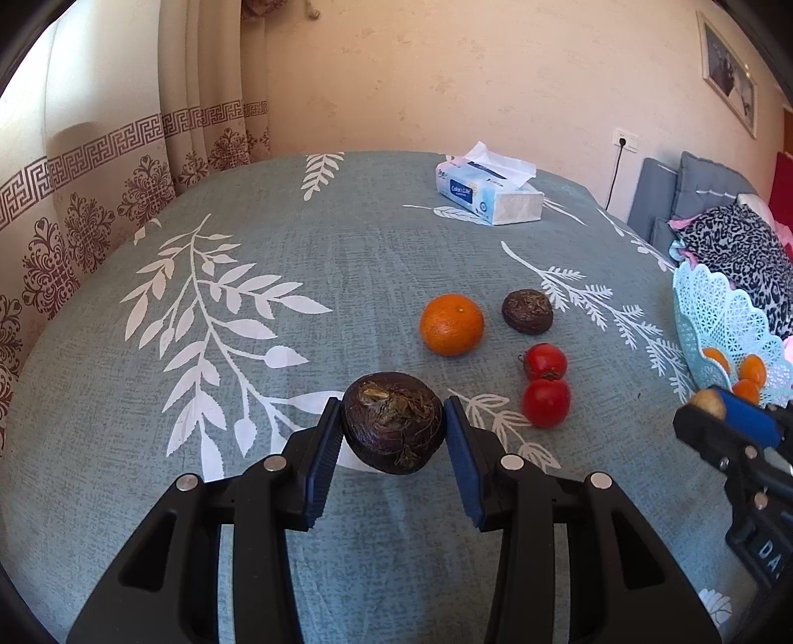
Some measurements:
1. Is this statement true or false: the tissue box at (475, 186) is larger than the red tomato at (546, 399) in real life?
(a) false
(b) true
b
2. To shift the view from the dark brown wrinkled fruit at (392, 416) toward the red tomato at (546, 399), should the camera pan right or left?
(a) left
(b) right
b
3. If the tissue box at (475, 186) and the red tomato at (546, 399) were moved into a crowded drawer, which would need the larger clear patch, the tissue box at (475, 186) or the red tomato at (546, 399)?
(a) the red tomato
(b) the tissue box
b
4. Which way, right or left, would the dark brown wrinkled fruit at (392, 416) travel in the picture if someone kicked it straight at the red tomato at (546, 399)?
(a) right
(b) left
a
